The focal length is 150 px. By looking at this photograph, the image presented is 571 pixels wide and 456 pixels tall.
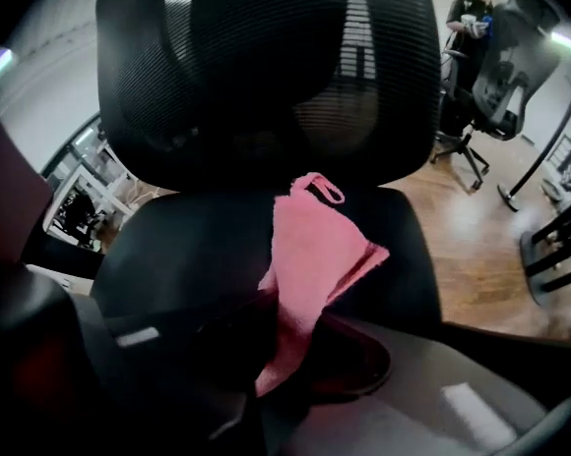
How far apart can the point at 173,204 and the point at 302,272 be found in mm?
239

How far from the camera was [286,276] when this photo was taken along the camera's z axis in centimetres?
9.3

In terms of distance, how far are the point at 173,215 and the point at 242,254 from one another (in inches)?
5.79

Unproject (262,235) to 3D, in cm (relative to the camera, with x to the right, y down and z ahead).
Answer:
(-2.3, 0.7, 14.6)

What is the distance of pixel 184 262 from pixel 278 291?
121 millimetres

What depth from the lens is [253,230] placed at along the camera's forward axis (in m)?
0.151

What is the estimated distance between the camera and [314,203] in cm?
9.7

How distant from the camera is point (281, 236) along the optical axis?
0.330 ft

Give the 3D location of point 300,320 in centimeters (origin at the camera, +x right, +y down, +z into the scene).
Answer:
(0.9, 5.6, 8.1)

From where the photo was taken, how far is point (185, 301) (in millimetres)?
125

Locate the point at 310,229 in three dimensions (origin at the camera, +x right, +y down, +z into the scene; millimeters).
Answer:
(16, 1, 96)

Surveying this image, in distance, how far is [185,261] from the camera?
5.89 inches

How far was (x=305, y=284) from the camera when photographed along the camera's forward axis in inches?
3.43

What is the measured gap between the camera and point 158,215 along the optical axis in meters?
0.210

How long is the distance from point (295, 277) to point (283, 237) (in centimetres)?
2.8

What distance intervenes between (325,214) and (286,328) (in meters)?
0.078

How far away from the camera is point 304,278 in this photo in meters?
0.088
